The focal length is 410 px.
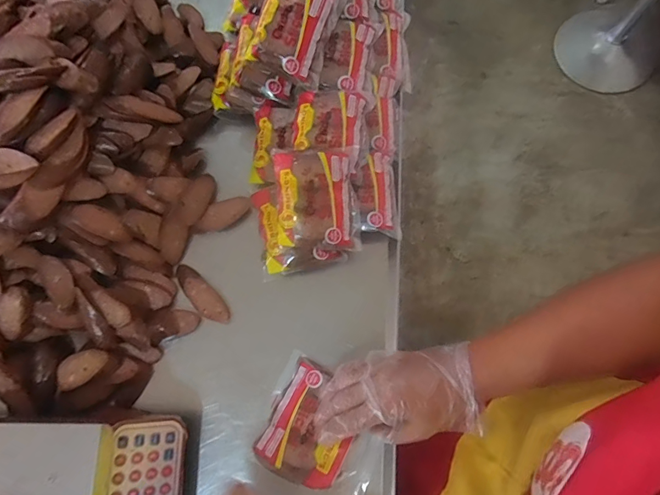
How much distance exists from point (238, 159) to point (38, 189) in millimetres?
278

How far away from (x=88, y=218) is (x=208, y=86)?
11.54 inches

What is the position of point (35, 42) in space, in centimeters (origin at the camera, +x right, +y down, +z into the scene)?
(-39.1, -27.2, 54.7)

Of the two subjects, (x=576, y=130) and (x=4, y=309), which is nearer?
(x=4, y=309)

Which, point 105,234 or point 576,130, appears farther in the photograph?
point 576,130

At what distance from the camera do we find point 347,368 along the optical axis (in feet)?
1.755

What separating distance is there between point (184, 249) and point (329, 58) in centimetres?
35.6

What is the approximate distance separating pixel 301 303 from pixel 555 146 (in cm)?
137.0

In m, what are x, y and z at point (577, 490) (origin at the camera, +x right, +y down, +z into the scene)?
(0.189, 0.186, 0.315)

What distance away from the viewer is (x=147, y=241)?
0.597m

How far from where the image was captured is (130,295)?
58.3cm

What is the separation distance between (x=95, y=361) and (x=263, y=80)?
46.3cm

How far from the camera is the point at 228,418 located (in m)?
0.570

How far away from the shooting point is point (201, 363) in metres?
0.580

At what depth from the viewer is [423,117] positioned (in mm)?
1552

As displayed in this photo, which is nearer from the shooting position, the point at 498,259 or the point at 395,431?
the point at 395,431

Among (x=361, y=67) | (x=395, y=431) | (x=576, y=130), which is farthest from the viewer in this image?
(x=576, y=130)

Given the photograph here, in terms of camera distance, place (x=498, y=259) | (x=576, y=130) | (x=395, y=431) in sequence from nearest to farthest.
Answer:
(x=395, y=431)
(x=498, y=259)
(x=576, y=130)

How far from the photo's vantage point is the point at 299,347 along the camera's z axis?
0.607 meters

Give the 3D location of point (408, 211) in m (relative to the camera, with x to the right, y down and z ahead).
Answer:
(0.280, -0.129, 1.479)

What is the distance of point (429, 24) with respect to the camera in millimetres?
1725

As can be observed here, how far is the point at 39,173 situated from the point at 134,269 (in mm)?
167

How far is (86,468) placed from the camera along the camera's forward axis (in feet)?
1.462
